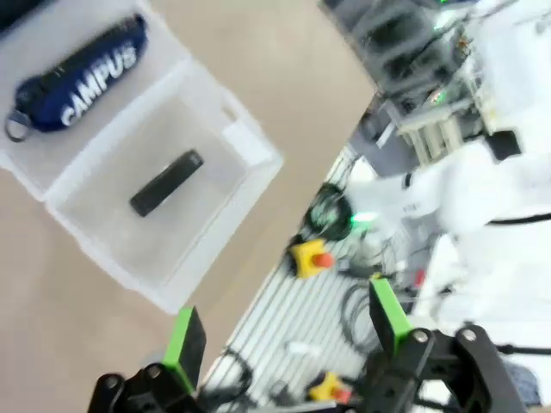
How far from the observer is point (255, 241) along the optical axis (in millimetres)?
540

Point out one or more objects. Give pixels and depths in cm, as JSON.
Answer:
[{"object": "black stapler", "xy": [165, 183], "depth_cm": 40.8}]

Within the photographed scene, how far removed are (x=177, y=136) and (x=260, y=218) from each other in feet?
0.657

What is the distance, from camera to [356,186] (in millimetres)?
851

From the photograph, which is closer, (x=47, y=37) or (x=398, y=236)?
(x=47, y=37)

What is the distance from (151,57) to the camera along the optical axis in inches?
17.00

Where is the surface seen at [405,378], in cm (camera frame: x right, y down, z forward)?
(3.7, 4.8, 7.6)

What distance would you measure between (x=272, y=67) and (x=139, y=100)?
324mm

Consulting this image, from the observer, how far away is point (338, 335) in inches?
32.50

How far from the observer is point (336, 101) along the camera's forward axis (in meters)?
0.703

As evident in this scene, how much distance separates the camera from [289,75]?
0.620 metres

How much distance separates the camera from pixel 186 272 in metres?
0.425

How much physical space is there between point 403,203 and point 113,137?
2.071ft

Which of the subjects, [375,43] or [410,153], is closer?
[375,43]

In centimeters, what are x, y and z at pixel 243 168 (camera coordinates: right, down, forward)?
(-5.7, -7.4, 53.2)

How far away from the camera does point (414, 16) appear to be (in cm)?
170.5

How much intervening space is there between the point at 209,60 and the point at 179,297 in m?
0.402

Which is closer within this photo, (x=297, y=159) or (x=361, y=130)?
(x=297, y=159)
